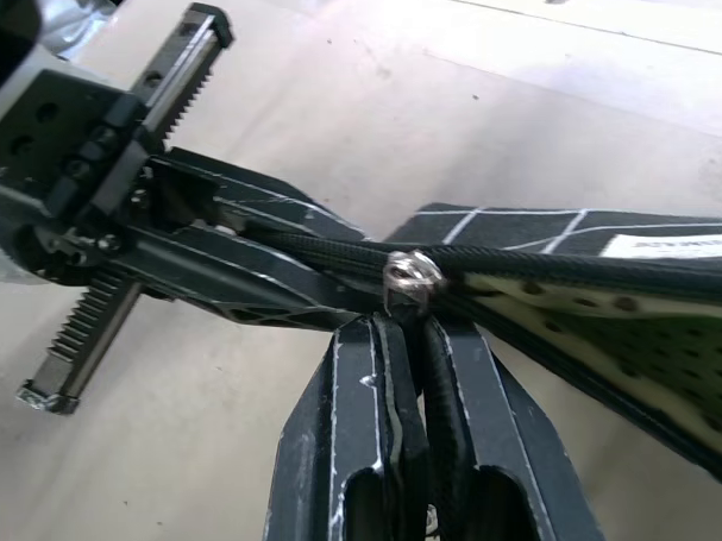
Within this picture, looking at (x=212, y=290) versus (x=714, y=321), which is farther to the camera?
(x=212, y=290)

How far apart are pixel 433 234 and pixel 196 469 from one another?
6.29 inches

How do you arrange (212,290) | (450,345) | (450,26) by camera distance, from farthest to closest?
(450,26) > (212,290) > (450,345)

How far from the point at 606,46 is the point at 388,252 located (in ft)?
0.573

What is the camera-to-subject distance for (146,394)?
226 mm

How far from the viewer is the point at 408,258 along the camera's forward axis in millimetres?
87

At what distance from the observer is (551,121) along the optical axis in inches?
7.95

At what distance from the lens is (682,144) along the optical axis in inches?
6.86

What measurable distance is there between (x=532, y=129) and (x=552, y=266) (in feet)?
0.480

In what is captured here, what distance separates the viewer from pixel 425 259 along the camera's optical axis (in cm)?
8.6

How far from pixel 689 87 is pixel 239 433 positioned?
0.743 feet

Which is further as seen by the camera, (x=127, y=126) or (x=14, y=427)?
(x=14, y=427)

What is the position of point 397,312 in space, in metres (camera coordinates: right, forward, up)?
(0.007, 0.086, -0.008)

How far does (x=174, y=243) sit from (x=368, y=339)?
0.061m

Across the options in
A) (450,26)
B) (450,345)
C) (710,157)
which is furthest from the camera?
(450,26)

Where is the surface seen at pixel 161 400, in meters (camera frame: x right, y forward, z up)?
(-0.096, 0.221, -0.062)

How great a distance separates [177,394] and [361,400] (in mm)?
180

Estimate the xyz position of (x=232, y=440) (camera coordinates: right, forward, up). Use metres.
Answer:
(-0.054, 0.194, -0.072)

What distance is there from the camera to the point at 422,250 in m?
0.090

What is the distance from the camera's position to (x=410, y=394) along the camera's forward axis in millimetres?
70

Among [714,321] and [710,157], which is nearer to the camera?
[714,321]

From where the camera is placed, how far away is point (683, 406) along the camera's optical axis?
9.2 cm

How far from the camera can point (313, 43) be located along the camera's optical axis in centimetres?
29.9
